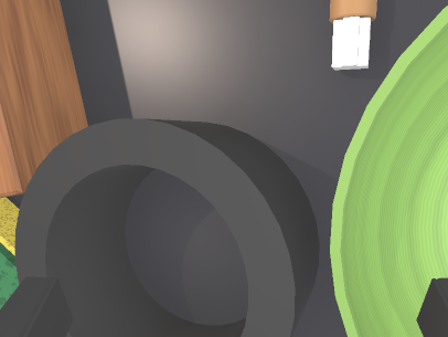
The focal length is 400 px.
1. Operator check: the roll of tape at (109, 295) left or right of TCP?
Pretty sure it's left.
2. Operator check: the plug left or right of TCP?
Pretty sure it's right.
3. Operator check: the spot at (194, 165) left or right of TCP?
Pretty sure it's left.
